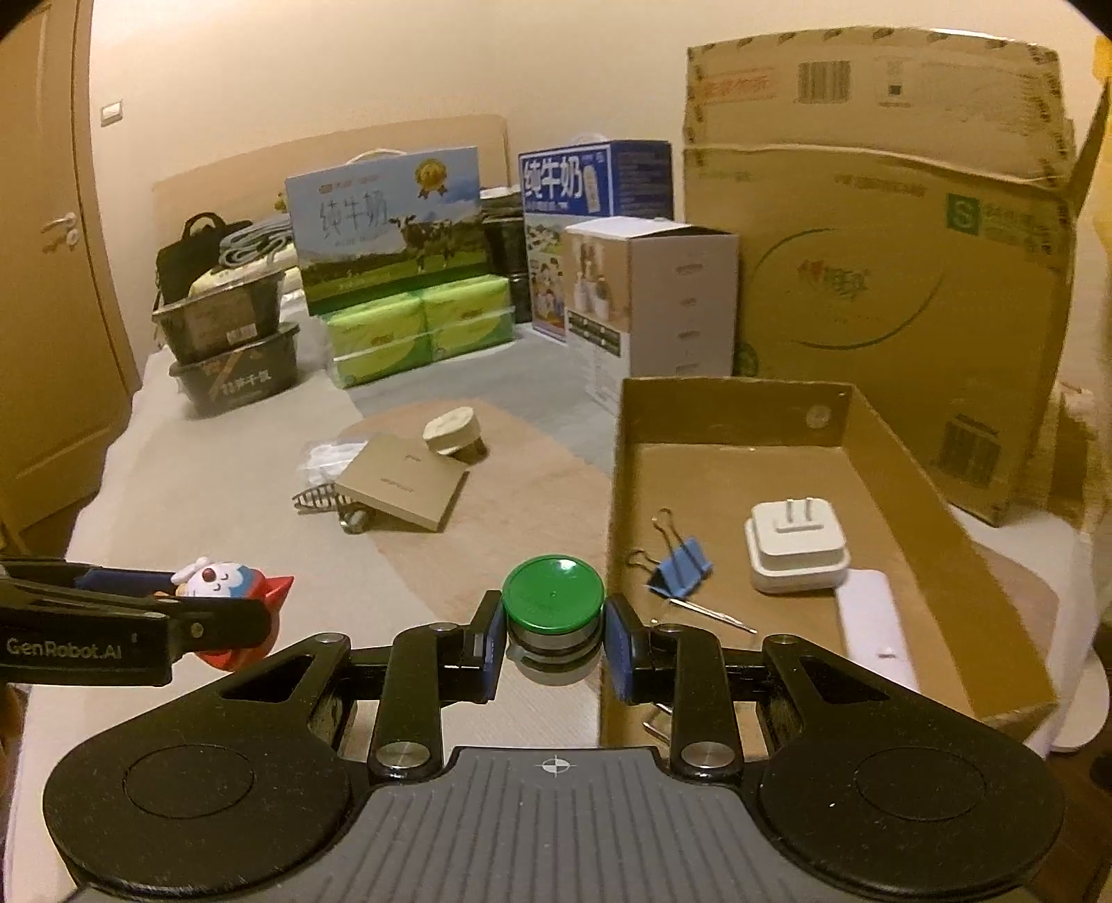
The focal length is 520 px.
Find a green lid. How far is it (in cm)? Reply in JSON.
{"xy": [550, 594], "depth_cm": 12.9}
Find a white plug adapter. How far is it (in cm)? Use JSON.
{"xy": [793, 537], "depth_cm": 29.2}
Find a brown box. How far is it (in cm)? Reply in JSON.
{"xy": [704, 449], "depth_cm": 44.1}
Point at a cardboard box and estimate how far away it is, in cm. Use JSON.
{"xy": [650, 290], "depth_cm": 43.1}
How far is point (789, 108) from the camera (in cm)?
33.8
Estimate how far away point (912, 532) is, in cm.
29.4
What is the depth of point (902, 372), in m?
0.35
